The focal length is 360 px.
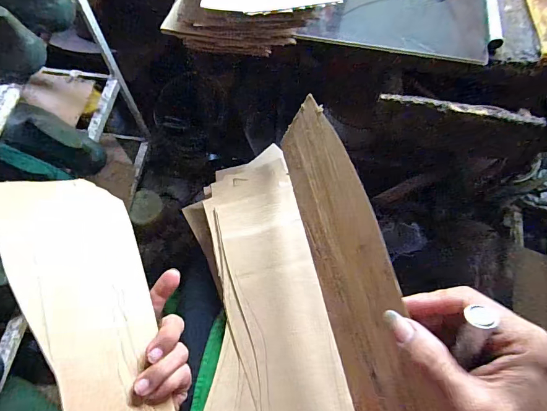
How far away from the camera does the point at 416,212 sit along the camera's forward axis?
1000mm

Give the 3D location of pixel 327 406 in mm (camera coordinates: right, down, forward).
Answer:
(52, 199, 365)

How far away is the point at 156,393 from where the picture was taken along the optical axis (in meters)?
0.310

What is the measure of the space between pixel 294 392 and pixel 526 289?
0.784 m

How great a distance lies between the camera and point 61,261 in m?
0.332

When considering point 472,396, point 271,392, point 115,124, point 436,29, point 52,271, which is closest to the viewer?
point 472,396

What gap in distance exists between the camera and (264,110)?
891 mm

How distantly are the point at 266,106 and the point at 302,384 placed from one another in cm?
66.7

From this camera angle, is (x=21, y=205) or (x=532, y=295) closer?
(x=21, y=205)

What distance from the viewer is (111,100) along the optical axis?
0.726 metres

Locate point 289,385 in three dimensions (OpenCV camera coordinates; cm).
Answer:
(1.5, 18.4, 37.4)

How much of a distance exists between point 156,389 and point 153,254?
62.2 centimetres

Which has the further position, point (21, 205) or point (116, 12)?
point (116, 12)

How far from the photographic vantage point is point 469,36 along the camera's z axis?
1.548ft

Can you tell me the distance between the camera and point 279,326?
1.307 feet

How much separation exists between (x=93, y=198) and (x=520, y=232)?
0.962m

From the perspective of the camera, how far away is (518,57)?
47.5cm

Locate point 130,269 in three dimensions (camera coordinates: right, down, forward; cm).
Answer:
(-14.4, 6.4, 35.4)

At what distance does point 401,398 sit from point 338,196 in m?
0.168

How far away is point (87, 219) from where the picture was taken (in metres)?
0.365

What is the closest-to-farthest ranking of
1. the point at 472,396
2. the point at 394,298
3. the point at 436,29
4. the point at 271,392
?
the point at 472,396
the point at 394,298
the point at 271,392
the point at 436,29

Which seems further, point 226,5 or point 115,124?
point 115,124

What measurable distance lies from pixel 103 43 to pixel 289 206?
0.515 m
